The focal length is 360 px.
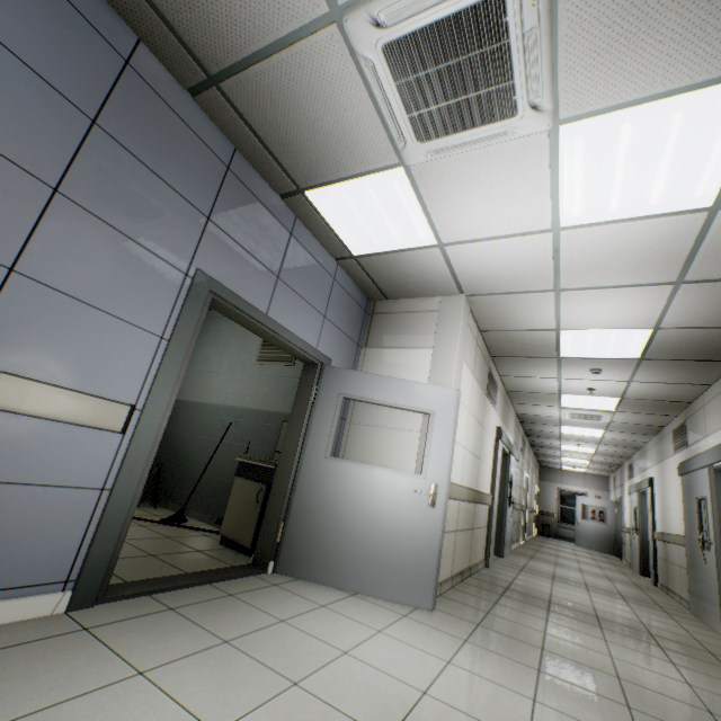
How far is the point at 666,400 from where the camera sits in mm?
6301

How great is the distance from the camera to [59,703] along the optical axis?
1.34 metres

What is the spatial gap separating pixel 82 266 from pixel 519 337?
16.1 feet

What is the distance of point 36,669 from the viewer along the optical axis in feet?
4.90

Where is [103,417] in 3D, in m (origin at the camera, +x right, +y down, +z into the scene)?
(-1.48, 0.33, 2.08)

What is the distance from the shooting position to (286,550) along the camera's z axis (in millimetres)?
3346

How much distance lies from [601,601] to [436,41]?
6879mm

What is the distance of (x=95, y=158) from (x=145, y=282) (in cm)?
71

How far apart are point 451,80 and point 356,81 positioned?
0.58 meters

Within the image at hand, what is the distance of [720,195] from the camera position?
2.48 metres

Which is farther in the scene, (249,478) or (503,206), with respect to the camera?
(249,478)

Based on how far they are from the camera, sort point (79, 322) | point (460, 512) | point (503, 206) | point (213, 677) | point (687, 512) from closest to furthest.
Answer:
point (213, 677)
point (79, 322)
point (503, 206)
point (460, 512)
point (687, 512)

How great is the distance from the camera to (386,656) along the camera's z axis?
2236mm

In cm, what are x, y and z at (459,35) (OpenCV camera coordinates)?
(51, -167, 186)

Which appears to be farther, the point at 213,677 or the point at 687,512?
the point at 687,512

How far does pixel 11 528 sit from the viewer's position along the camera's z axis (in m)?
1.79

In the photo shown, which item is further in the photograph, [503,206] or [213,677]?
[503,206]

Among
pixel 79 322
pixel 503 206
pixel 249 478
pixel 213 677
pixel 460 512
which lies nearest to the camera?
pixel 213 677

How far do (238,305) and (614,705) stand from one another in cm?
370

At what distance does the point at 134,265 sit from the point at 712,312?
17.2ft

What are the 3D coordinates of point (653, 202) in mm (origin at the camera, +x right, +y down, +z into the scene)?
(2132, -1150, 2619)

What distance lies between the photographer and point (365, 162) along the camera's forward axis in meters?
2.80

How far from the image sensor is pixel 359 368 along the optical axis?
184 inches
